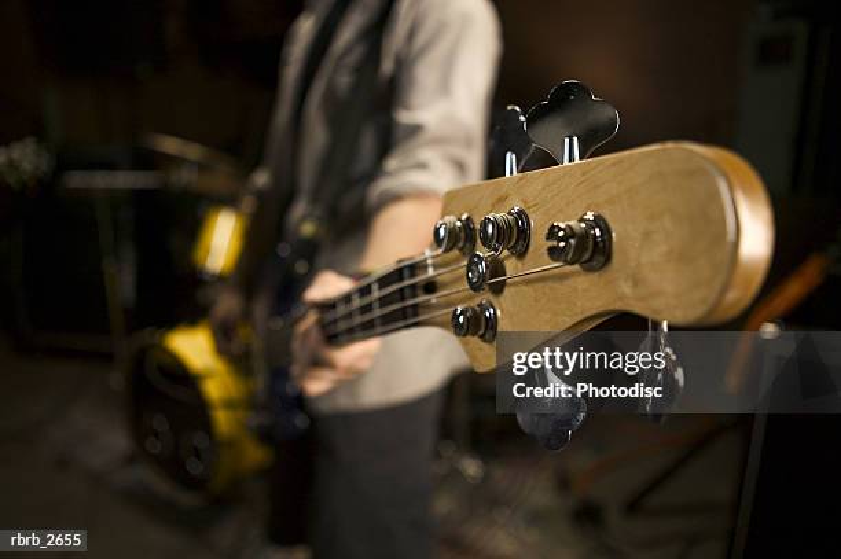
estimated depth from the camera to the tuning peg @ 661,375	370 mm
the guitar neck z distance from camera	504 mm
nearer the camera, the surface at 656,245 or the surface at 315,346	The surface at 656,245
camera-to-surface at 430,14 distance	653 mm
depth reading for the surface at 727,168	294 mm
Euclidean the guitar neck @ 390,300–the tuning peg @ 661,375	198 mm
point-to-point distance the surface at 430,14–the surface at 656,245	409 mm
